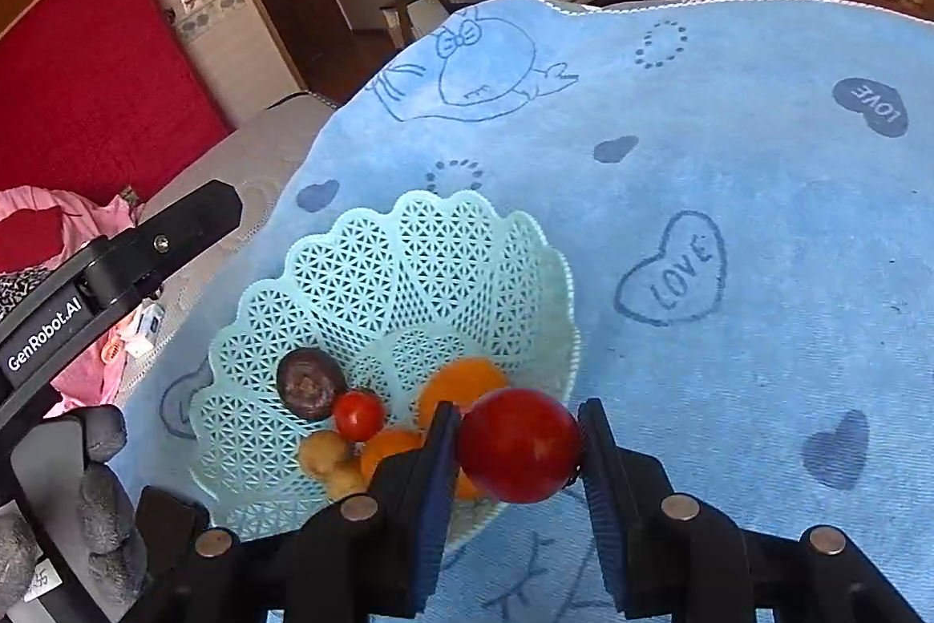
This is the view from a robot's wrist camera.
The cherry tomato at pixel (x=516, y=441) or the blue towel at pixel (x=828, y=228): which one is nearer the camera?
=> cherry tomato
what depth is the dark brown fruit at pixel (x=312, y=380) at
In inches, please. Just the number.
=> 9.9
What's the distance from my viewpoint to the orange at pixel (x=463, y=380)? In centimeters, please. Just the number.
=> 21.6
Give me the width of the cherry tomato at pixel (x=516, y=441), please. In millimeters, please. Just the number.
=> 27
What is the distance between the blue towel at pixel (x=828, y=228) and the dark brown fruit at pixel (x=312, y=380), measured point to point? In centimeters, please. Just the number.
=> 30.2
